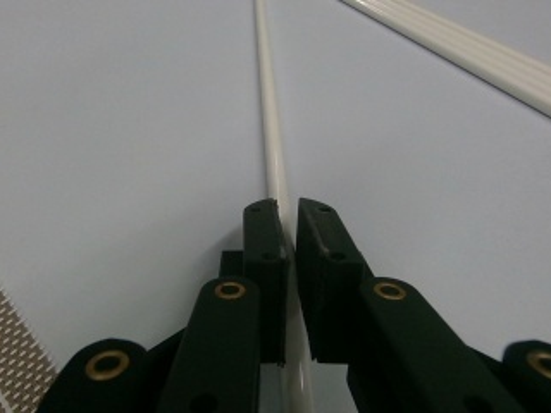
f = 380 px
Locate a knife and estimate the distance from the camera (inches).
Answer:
Not in this picture.
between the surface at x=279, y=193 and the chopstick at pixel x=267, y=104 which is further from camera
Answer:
chopstick at pixel x=267, y=104
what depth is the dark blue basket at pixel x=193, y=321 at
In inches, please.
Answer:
Not in view.
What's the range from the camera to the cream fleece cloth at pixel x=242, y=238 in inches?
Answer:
Cream fleece cloth not found.
